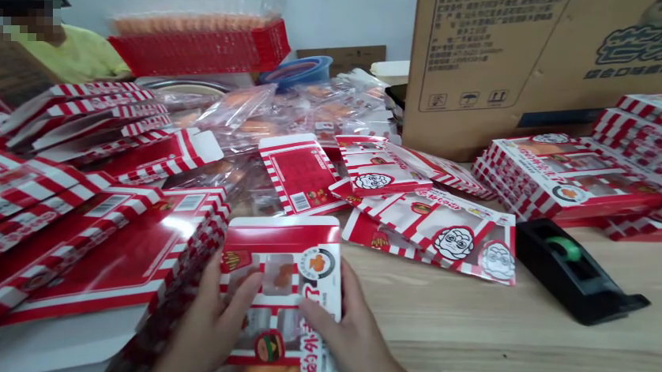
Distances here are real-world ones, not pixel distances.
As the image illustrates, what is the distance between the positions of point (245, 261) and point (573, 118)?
2.187ft

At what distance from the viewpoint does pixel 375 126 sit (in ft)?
2.029

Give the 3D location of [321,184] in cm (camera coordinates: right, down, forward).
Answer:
(-1.8, -0.6, 48.4)

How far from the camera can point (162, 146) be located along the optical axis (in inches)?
18.91

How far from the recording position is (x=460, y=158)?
57.7cm

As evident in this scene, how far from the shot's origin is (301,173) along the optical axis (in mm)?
487

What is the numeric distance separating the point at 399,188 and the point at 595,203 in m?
0.262

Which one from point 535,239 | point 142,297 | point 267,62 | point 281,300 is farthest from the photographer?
point 267,62

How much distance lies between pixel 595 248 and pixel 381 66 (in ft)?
3.372

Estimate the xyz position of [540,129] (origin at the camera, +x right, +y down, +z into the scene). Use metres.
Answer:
(0.429, -0.154, 0.480)

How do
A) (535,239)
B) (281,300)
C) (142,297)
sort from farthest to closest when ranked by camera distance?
(535,239) > (281,300) > (142,297)

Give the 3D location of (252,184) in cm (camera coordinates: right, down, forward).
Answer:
(-17.2, -0.6, 55.7)

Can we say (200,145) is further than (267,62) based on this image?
No

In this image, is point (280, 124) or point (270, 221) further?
point (280, 124)

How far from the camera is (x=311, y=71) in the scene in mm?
823

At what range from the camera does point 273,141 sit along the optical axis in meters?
0.512

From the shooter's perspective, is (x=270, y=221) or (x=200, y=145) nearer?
(x=270, y=221)

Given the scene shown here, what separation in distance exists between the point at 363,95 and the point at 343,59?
126.3cm

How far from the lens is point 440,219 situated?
15.55 inches

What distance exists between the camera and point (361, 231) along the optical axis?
406 millimetres

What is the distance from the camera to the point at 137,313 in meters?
0.219

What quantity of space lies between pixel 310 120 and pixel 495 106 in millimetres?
432

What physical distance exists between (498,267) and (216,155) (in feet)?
1.646
